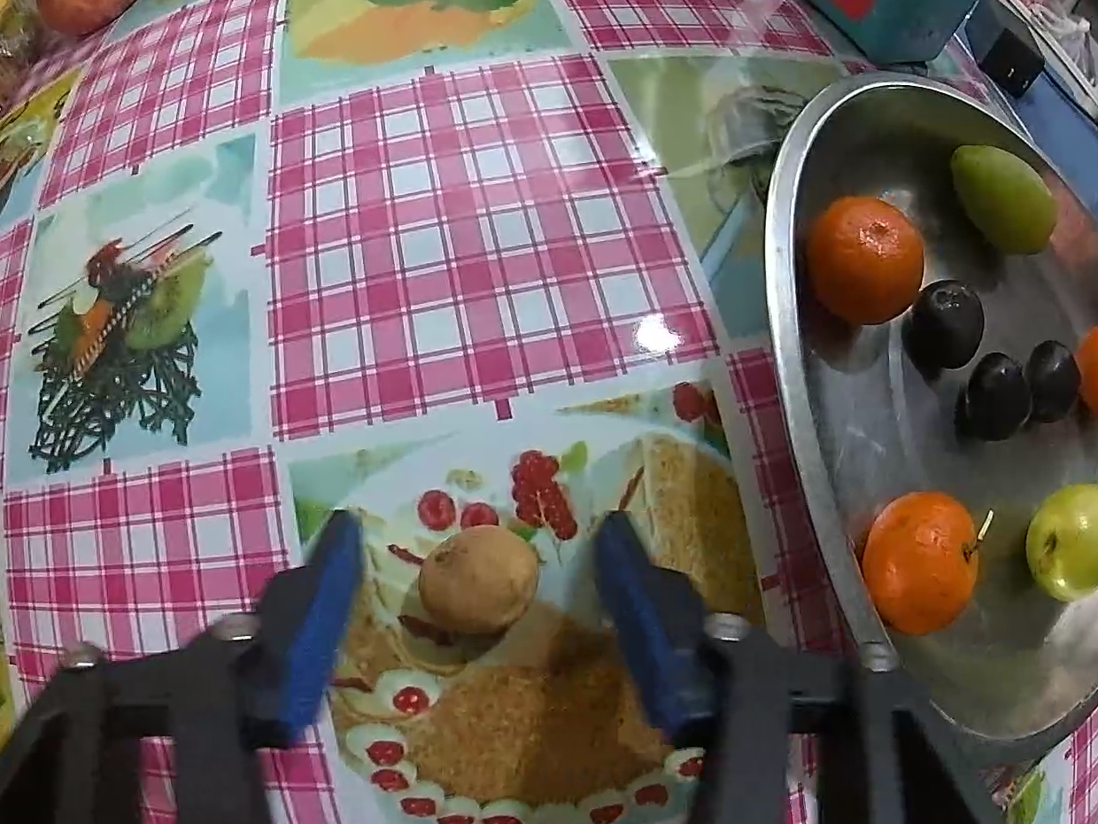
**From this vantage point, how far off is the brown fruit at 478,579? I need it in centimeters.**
About 10.7 cm from the camera.

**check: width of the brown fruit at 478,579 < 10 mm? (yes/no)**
No

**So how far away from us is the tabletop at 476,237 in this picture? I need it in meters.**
The depth is 0.152 m.

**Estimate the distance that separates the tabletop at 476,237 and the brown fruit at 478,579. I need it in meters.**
About 0.094 m apart.

